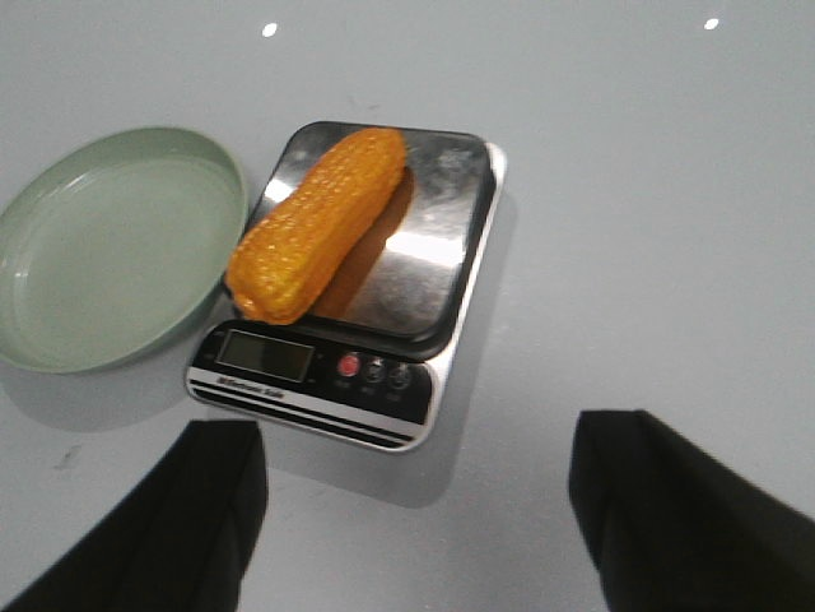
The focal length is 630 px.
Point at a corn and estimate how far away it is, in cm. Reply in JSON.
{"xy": [287, 258], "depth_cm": 31.2}
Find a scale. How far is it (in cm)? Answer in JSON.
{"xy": [358, 372], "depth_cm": 32.9}
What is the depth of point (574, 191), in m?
0.386
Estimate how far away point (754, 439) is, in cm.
29.4
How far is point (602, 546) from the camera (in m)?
0.099
